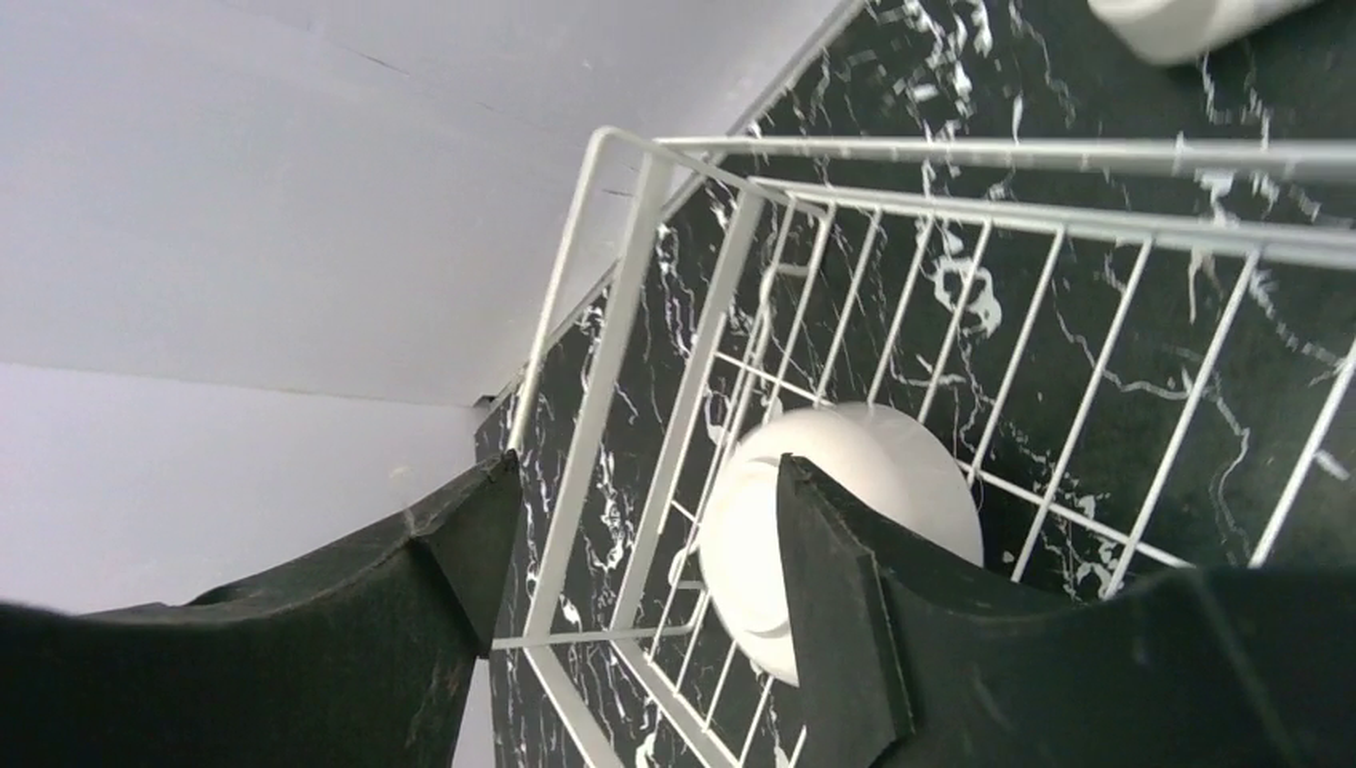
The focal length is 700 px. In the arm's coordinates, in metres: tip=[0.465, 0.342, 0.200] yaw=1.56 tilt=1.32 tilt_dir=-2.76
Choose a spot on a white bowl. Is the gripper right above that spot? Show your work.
White bowl: at (864, 440)
Going straight down, the gripper lands at: (957, 495)
Error right in the picture ≈ -0.016 m
Error up in the picture ≈ 0.018 m
Picture right, in the arm's axes = (cos(yaw), sin(yaw)) = (cos(1.56), sin(1.56)) = (0.011, 1.000)
Picture up, in the arm's axes = (-sin(yaw), cos(yaw)) = (-1.000, 0.011)
Move = error right * picture right + error up * picture up = -0.016 * (0.011, 1.000) + 0.018 * (-1.000, 0.011) = (-0.018, -0.016) m
Goal = tip + move = (0.465, 0.342) + (-0.018, -0.016) = (0.447, 0.326) m
Length of the move = sqrt((-0.018)^2 + (-0.016)^2) = 0.024 m
Lined up (within 0.02 m)? 0.024 >= 0.02, so no
